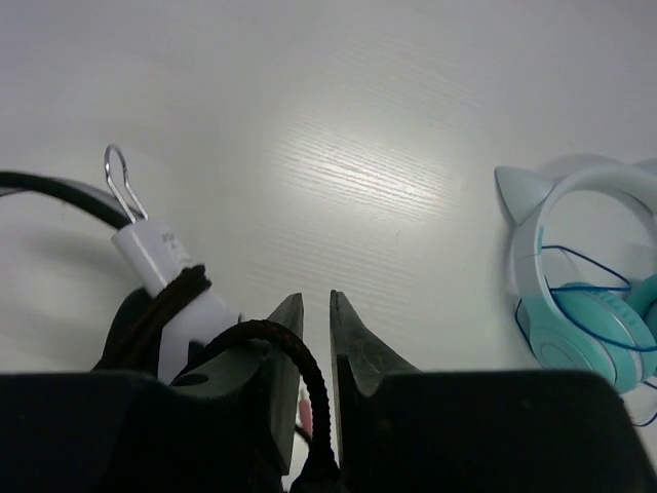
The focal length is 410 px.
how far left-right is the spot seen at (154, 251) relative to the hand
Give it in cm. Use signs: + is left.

7.1

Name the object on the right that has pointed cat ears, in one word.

Headphones

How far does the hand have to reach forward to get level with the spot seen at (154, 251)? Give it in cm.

3.1

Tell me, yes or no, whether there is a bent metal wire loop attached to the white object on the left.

Yes, a bent metal wire loop sticks out from the top of the white object.

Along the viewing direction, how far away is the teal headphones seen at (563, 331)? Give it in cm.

29.6

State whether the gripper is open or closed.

The gripper is slightly open, with a narrow gap between its fingertips.

